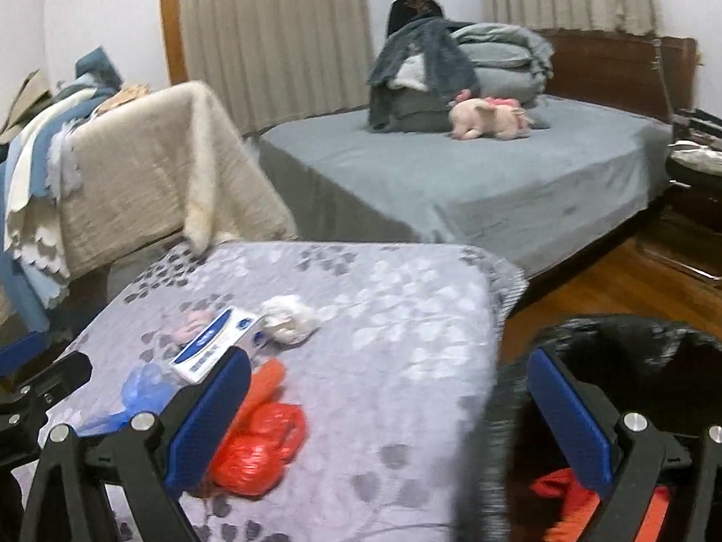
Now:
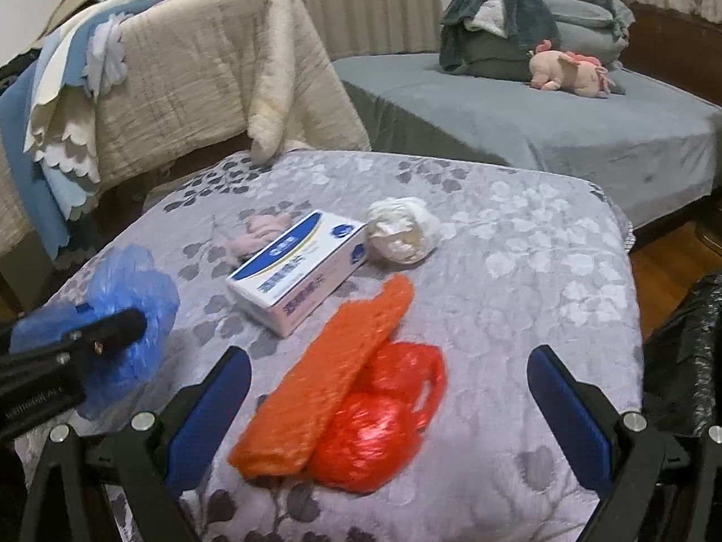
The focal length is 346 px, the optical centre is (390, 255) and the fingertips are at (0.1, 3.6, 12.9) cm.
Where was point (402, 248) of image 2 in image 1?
[286, 334]
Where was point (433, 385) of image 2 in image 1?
[294, 430]
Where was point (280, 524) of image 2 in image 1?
[208, 519]
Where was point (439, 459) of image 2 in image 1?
[302, 478]
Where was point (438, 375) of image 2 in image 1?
[298, 423]
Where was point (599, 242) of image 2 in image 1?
[453, 307]
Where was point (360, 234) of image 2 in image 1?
[256, 326]
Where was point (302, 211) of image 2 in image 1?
[225, 303]
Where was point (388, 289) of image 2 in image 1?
[263, 369]
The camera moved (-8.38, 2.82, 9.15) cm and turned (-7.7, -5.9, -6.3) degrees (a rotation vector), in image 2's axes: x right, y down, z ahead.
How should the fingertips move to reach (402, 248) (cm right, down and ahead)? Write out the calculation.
Same point in image 1: (286, 334)
Lens distortion: too large to triangulate
Depth by eye ≈ 25.4 cm
Right of the camera = (x - centre x) * depth / focal length = (402 - 390) * 25.4 / 346 = 0.9 cm
Down from the camera = (y - centre y) * depth / focal length = (248 - 255) * 25.4 / 346 = -0.5 cm
From the fingertips = (right, down, depth) - fingertips = (0.9, -0.5, 25.4) - (0.1, 3.6, 12.9) = (0.8, -4.1, 12.5) cm
If I closed now, would that point be between the fingertips? no
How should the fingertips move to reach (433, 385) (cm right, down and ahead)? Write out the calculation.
Same point in image 1: (294, 430)
Lens distortion: too large to triangulate
Depth by eye ≈ 17.3 cm
Right of the camera ≈ 2.3 cm
Down from the camera ≈ 6.9 cm
From the fingertips = (right, down, depth) - fingertips = (2.3, 6.9, 17.3) - (0.1, 3.6, 12.9) = (2.2, 3.3, 4.4) cm
If I closed now, would that point be between the fingertips? no
